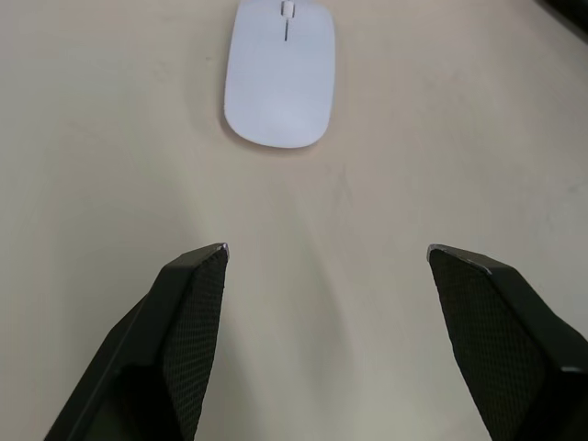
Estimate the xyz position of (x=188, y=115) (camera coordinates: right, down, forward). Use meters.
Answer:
(-0.051, -0.051, 0.175)

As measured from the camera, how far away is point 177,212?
150mm

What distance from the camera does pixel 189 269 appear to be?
75 millimetres

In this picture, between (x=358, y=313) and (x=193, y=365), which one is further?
(x=358, y=313)

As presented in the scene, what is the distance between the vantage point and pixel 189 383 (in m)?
0.068

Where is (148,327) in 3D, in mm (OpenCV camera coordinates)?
(-25, 19, 62)

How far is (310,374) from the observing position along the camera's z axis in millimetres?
133

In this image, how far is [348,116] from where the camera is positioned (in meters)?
0.194

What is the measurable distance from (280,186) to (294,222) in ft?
0.064

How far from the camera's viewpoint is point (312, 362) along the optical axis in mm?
135

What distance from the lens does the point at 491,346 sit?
2.74 inches

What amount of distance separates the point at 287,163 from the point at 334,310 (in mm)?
72

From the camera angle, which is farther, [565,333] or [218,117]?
[218,117]

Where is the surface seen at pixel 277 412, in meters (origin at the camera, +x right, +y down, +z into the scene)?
(-0.006, 0.067, 0.125)

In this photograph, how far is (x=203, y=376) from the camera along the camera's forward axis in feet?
0.250

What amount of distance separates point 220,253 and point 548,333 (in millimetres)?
73

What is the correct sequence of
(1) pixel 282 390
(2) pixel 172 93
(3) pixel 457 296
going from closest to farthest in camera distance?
(3) pixel 457 296 → (1) pixel 282 390 → (2) pixel 172 93

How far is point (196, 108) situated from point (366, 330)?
129 mm

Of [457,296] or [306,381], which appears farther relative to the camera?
[306,381]

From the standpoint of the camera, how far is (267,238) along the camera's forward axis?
0.155m

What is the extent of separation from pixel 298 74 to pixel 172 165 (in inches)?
3.06

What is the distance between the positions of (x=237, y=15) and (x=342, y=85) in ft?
0.223

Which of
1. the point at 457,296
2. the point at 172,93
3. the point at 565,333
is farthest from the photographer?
the point at 172,93
